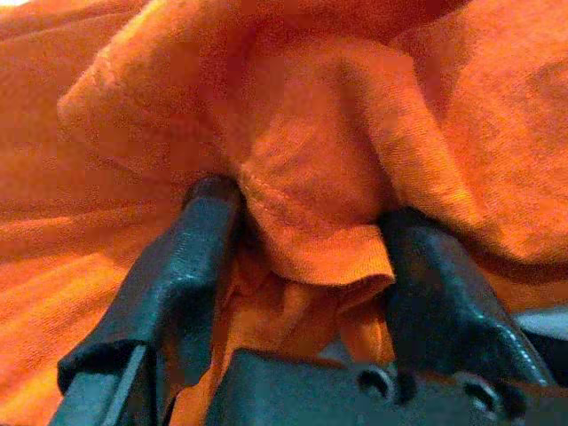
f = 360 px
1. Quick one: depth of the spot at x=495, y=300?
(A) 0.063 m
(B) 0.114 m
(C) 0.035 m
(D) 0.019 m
A
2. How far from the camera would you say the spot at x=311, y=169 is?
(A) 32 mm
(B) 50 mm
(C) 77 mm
C
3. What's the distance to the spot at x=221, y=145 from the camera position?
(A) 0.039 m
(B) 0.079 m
B
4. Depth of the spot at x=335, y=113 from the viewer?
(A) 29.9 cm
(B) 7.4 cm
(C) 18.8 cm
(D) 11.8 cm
B
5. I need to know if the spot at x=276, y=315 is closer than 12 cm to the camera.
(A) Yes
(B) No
A
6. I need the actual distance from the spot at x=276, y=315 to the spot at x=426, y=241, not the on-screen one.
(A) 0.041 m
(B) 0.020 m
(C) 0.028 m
A
